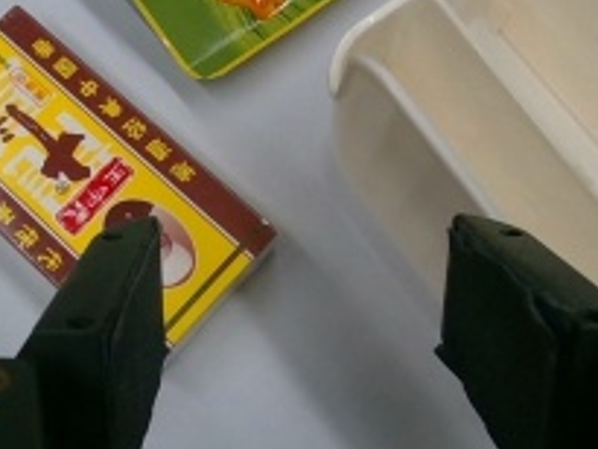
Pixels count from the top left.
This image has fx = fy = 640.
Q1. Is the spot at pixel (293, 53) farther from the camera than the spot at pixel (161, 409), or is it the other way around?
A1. The spot at pixel (293, 53).

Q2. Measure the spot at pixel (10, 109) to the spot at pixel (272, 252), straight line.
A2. 9.9 cm.

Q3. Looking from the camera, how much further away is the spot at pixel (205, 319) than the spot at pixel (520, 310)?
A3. 11.2 cm.

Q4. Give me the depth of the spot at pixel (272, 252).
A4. 21.9 cm.

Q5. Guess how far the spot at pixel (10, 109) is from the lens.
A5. 20.0 cm.

